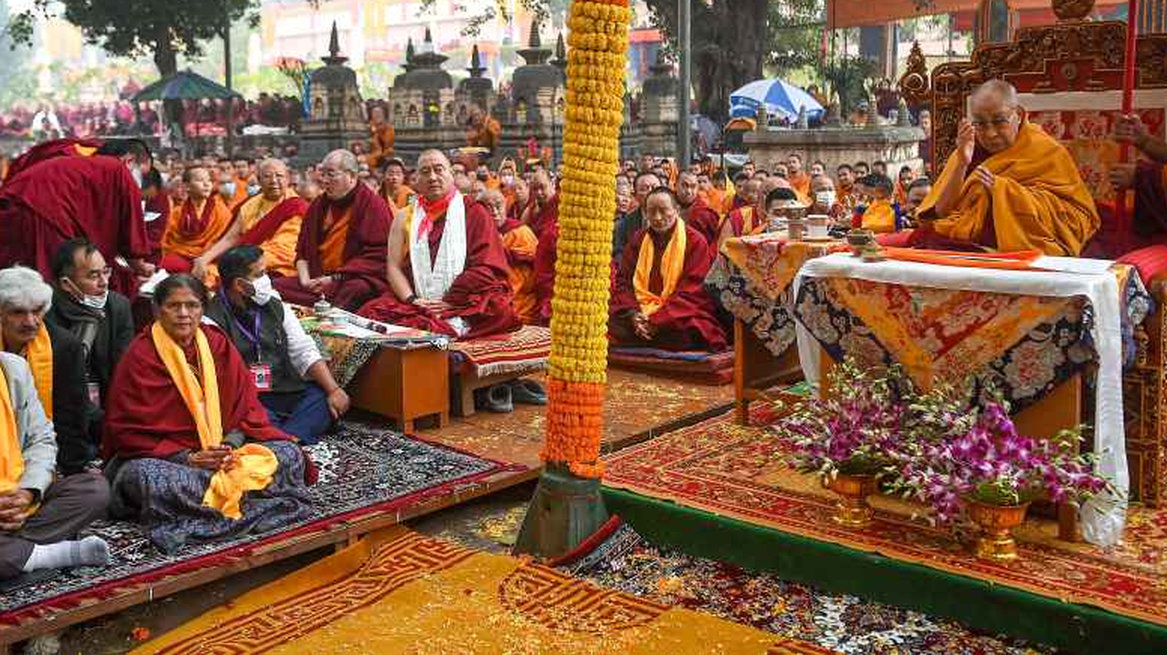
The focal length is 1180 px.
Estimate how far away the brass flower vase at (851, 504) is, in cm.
470.3
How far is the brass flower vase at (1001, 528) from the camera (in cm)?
431.6
